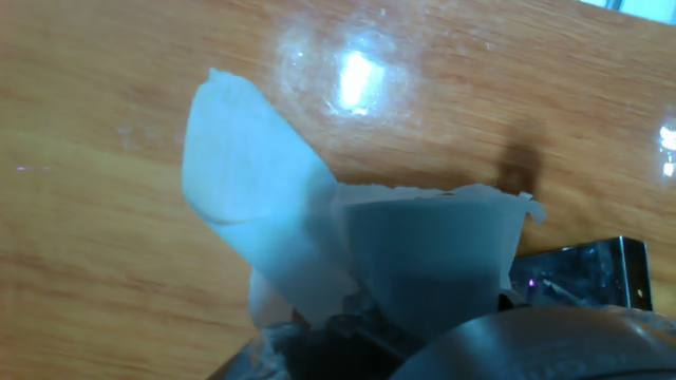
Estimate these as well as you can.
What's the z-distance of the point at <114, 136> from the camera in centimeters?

31.7 centimeters

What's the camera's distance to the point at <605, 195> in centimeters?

32.0 centimeters

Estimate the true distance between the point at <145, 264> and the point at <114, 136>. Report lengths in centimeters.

8.8 centimeters

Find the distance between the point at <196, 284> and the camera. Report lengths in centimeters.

33.0 centimeters

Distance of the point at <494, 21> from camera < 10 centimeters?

Nope

